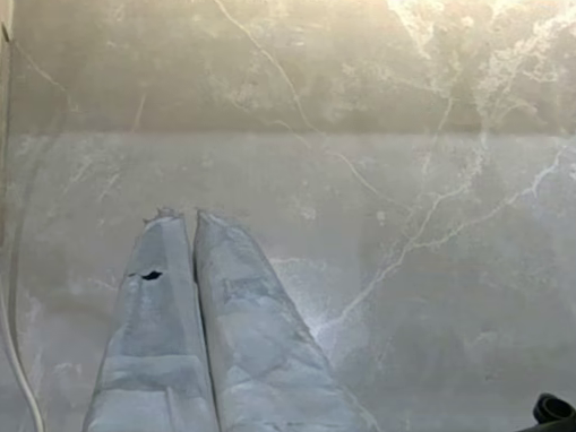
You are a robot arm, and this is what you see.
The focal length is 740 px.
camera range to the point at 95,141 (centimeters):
59.4
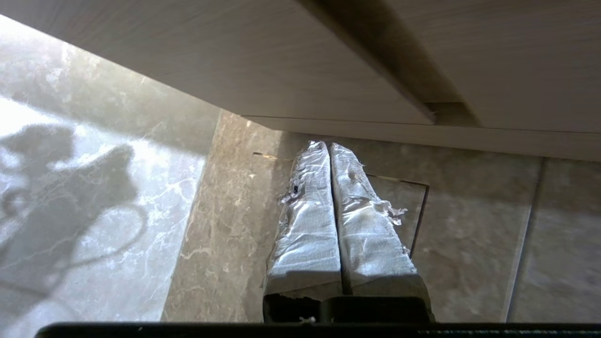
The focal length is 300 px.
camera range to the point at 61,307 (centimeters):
44.4
